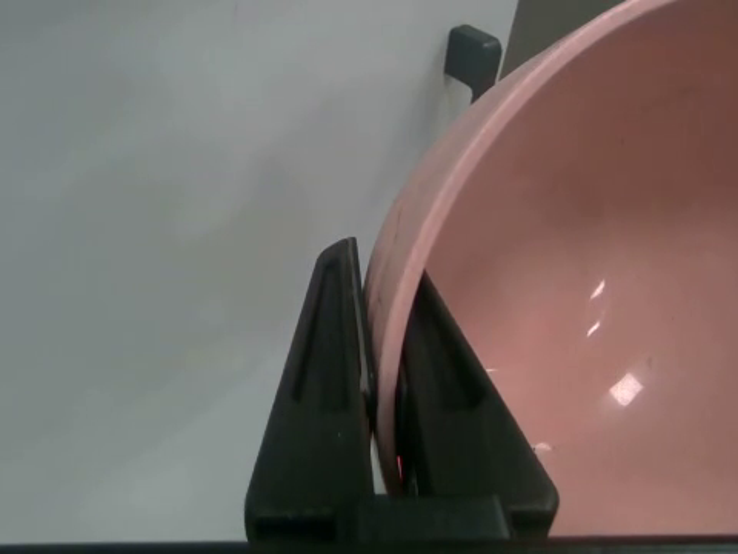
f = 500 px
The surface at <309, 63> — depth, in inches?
about 7 in

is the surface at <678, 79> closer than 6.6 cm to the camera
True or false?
false

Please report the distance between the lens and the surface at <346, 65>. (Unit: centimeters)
about 19 cm

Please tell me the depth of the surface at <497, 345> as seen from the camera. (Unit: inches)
about 6 in

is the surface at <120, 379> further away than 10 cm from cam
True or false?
true

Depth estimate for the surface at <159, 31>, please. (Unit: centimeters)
about 14 cm

